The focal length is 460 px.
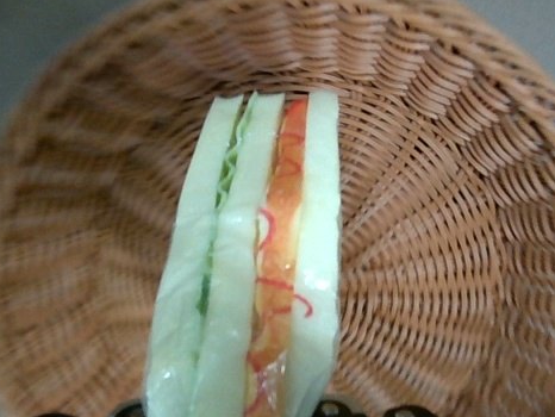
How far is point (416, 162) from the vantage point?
0.223 metres

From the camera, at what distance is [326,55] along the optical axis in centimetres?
20.8

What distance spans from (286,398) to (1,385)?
18.3 cm

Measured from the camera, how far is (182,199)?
0.477ft

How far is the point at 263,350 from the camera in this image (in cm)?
11.4

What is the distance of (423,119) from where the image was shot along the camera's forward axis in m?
0.220

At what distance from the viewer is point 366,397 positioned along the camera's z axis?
9.85 inches

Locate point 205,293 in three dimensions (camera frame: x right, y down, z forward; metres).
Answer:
(-0.019, 0.023, 0.125)

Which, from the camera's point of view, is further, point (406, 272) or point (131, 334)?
point (131, 334)

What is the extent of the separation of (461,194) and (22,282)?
218 millimetres

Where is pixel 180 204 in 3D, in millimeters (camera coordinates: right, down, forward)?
(-30, -1, 145)

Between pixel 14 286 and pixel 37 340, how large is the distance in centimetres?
3.1

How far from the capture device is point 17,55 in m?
0.251

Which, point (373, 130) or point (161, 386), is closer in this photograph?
point (161, 386)

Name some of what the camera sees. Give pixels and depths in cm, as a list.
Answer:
- sandwich [253, 284]: 12.3 cm
- basket [472, 203]: 22.2 cm

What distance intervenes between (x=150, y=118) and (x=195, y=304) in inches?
5.26

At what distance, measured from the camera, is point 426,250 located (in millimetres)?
230

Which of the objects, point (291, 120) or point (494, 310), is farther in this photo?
point (494, 310)
